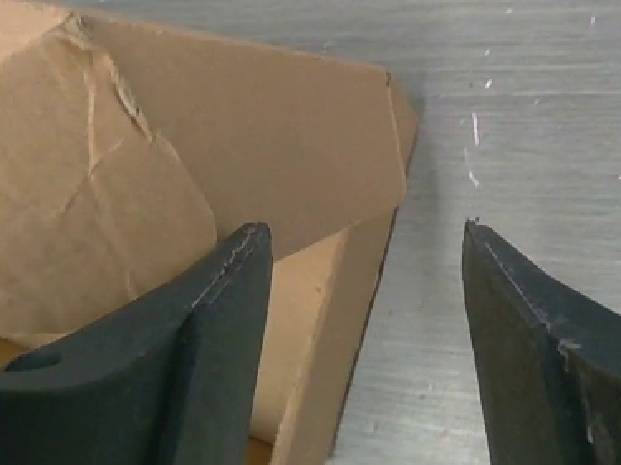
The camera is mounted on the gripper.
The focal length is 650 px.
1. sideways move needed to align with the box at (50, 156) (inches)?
left by 2.2 inches
